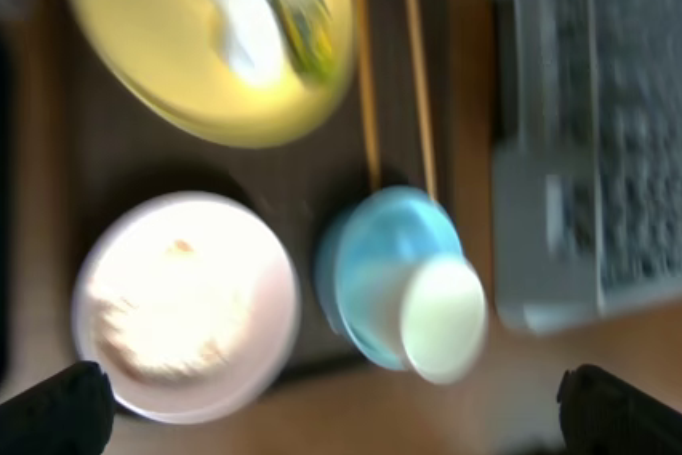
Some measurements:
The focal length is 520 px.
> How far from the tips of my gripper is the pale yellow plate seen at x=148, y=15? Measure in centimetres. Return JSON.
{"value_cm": 28.3}
